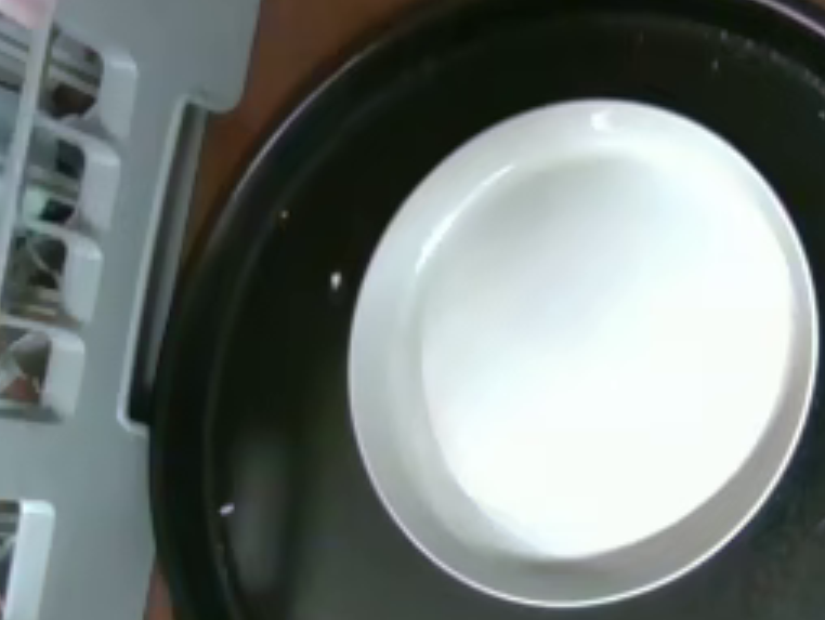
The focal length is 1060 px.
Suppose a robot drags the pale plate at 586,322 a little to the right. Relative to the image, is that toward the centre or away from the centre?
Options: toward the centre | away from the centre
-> away from the centre
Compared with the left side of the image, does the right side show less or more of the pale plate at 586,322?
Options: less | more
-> more
